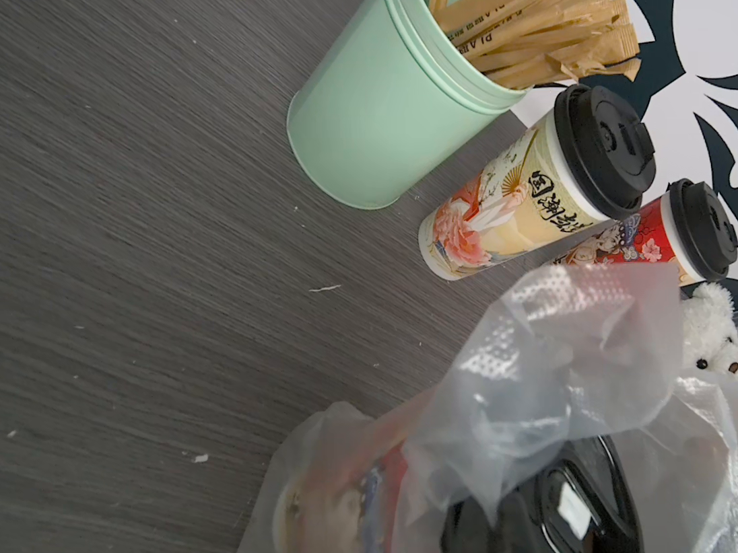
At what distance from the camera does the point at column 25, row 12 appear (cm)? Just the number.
28.5
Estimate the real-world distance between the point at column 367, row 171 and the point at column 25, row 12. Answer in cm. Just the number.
18.6
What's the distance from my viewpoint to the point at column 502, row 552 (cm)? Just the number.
7.5
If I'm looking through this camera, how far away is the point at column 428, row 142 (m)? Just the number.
0.281
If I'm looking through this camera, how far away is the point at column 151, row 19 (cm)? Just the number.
32.0
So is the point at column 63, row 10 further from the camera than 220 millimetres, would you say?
Yes
